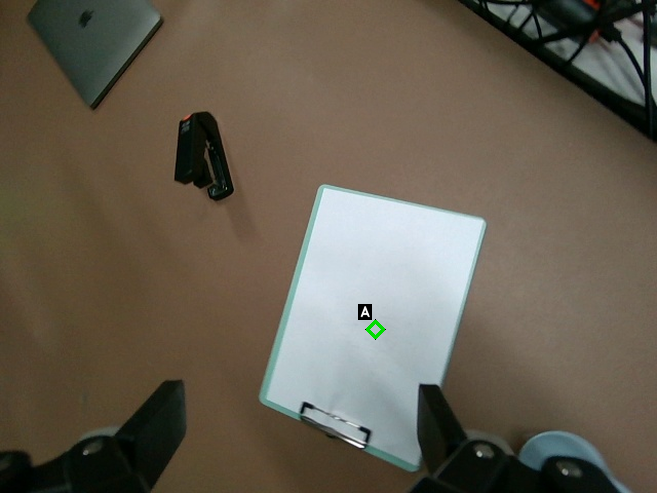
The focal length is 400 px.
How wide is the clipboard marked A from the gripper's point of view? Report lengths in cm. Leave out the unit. 22.3
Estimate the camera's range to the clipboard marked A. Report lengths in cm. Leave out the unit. 49.6
